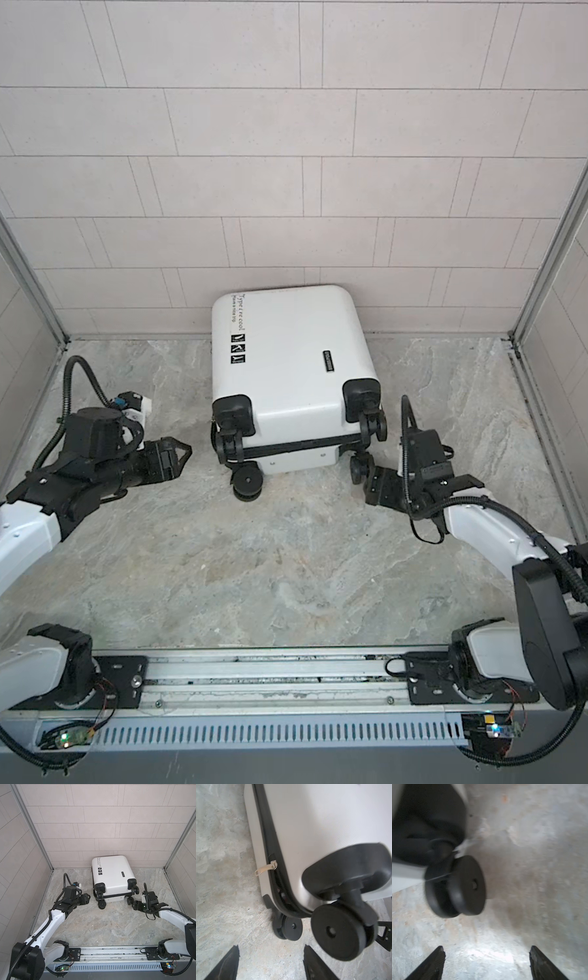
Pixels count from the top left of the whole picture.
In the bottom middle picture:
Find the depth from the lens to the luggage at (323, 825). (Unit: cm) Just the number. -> 12.3
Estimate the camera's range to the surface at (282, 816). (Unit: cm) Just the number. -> 15.8
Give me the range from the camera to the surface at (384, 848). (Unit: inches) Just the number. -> 5.1
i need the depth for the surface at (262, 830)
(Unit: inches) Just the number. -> 7.7
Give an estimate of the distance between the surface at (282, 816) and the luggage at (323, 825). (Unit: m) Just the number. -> 0.065
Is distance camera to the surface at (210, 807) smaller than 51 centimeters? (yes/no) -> yes
